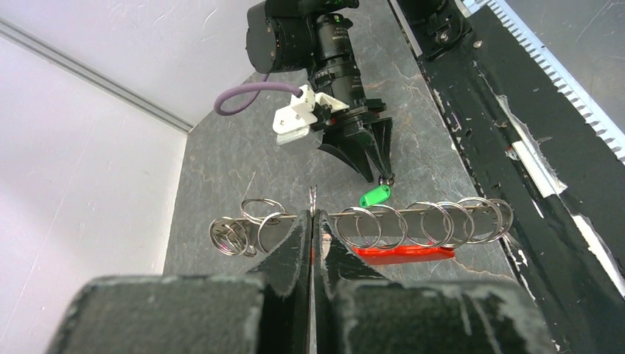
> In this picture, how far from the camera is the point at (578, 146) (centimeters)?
30.0 cm
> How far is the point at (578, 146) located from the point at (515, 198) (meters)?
0.073 m
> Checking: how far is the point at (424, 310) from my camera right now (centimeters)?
3.1 cm
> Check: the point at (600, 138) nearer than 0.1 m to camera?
no
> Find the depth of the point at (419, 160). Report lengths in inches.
16.3 in
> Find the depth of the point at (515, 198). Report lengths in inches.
12.7 in
